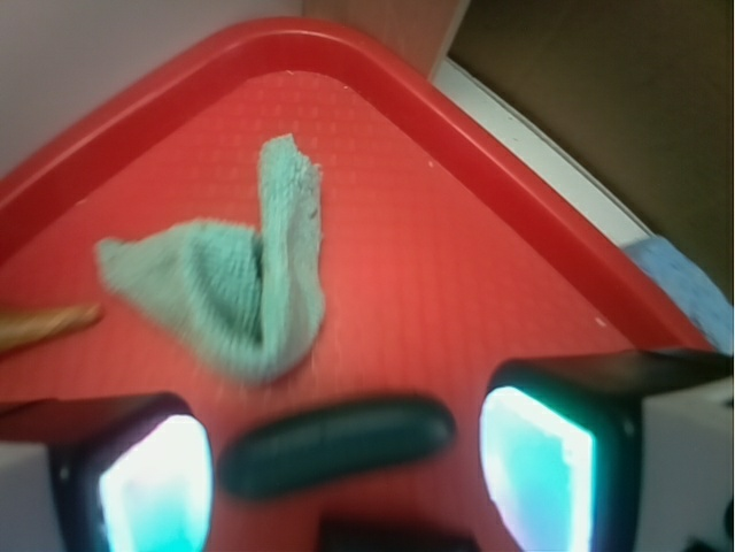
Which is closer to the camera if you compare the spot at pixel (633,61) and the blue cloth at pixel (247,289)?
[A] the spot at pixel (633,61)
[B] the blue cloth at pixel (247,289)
[B] the blue cloth at pixel (247,289)
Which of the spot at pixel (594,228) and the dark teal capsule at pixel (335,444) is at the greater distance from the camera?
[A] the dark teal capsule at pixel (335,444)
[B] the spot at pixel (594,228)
[B] the spot at pixel (594,228)
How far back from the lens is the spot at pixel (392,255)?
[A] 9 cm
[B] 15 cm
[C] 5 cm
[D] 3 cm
[B] 15 cm
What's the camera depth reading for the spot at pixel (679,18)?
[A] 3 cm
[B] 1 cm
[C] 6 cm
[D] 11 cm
[D] 11 cm
